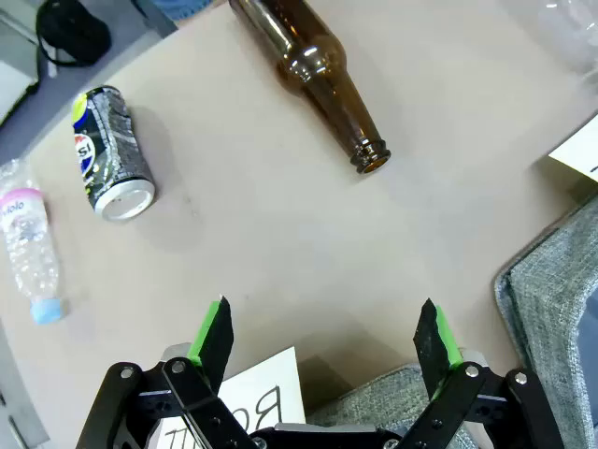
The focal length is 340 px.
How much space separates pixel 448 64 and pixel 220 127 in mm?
190

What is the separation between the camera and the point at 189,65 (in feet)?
0.78

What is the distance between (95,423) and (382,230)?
0.614 feet

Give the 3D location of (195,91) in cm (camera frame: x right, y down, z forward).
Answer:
(-7.2, -10.6, 23.3)

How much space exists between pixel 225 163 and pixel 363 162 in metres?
0.09

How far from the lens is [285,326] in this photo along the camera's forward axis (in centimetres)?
20.3

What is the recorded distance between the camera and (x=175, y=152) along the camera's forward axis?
22.4cm

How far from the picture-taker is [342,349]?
0.656 ft

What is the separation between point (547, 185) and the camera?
208 mm

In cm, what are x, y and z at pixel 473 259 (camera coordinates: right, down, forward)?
(12.1, 1.8, 20.3)

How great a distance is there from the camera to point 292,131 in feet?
0.74

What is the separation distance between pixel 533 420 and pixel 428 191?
170 mm

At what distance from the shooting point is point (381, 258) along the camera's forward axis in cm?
20.9

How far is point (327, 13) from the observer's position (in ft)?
0.80

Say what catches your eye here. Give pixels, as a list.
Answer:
- small plastic bottle (33, 243)
